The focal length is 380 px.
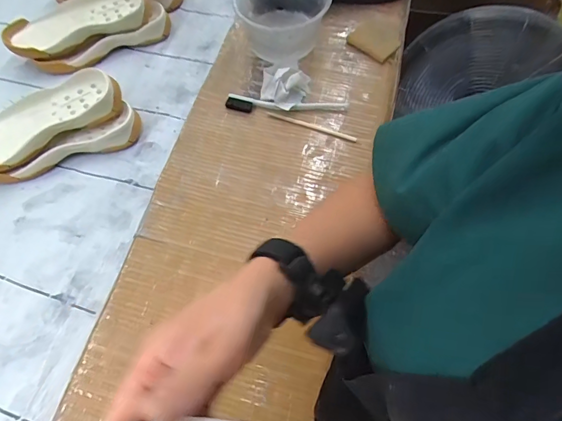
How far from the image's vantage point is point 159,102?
593 millimetres

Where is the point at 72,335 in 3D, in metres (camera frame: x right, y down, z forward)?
(-0.241, 0.144, 0.426)

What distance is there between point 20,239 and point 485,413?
53.4 cm

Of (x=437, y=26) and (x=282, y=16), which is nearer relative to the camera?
(x=282, y=16)

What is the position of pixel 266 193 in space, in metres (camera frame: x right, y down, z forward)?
(-0.020, -0.022, 0.481)

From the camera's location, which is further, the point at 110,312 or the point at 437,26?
the point at 437,26

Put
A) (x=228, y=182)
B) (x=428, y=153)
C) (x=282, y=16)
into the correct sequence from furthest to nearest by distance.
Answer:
(x=282, y=16)
(x=228, y=182)
(x=428, y=153)

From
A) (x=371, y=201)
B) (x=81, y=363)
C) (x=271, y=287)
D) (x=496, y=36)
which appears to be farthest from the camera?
(x=496, y=36)

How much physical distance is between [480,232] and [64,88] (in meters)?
0.573

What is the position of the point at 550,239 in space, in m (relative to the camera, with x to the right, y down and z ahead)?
(0.116, 0.012, 0.169)

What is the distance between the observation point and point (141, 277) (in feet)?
1.395

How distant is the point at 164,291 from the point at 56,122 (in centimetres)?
30.3

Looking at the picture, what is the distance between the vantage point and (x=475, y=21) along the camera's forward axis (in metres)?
1.012

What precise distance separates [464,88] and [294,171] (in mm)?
808

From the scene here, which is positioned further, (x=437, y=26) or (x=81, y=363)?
(x=437, y=26)

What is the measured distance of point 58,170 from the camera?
0.527 m

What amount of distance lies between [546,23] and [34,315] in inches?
51.82

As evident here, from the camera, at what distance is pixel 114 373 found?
380 millimetres

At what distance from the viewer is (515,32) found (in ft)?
3.199

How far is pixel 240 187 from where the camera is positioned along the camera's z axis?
48.5 cm

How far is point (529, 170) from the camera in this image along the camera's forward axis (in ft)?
0.578

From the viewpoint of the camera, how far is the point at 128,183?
522 mm

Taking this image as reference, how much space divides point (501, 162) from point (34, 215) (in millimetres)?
537
